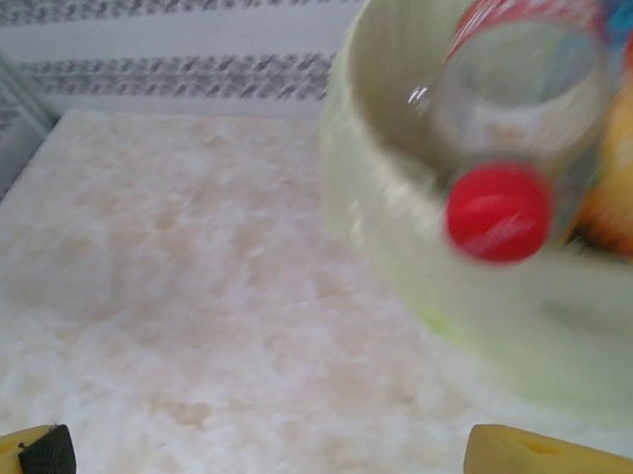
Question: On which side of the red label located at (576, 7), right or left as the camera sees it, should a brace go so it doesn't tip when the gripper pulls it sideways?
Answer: Left.

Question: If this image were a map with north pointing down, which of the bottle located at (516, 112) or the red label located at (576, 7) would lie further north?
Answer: The bottle.

